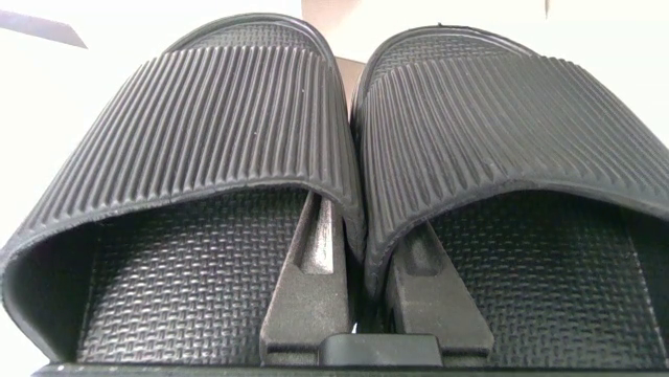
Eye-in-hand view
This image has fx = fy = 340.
The camera sees the point at (279, 27) at a depth of 15.7 centimeters.
